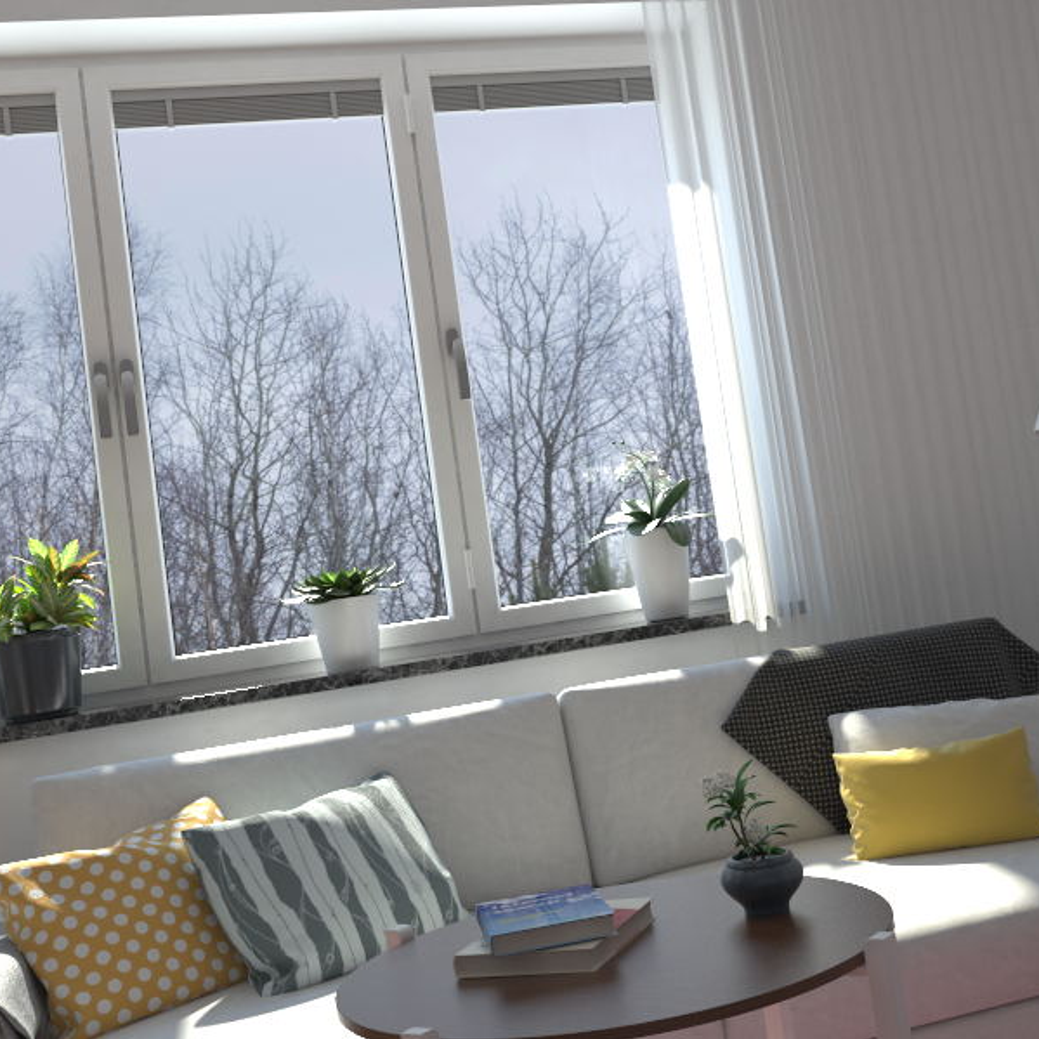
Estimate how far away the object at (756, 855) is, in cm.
176.3
